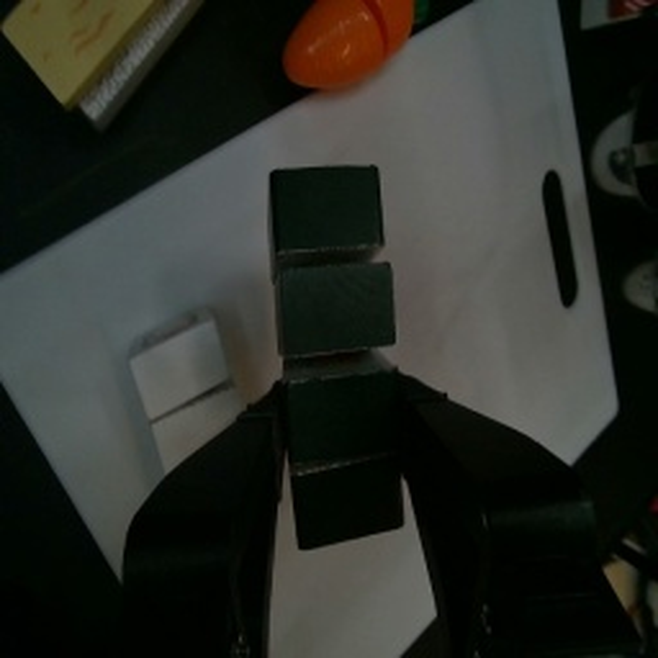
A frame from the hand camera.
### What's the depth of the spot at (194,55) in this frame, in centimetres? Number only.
19.9

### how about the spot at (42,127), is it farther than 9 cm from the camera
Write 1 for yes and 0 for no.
1

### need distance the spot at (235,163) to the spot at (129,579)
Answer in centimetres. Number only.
17.1

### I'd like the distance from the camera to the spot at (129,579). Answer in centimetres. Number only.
6.9

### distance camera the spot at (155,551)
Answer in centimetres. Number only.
7.0

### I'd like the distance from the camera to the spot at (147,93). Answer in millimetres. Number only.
194

